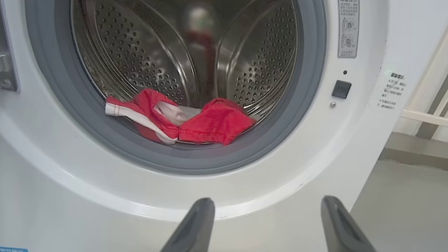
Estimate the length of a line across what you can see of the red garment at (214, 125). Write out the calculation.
Physical size ≈ 9.1 cm
Edges: (195, 142), (239, 105)
Size in pixels = √((239 - 195)² + (142 - 105)²) = 57 px
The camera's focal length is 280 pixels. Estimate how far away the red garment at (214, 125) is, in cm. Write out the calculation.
Distance = focal length × physical size / size in pixels = 280 × 9.1 / 57 = 44.7 cm
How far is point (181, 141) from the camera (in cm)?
43.6
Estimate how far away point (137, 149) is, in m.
0.373
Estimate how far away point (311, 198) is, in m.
0.444
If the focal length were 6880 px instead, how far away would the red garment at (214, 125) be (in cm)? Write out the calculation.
Distance = focal length × physical size / size in pixels = 6880 × 9.1 / 57 = 1098.4 cm
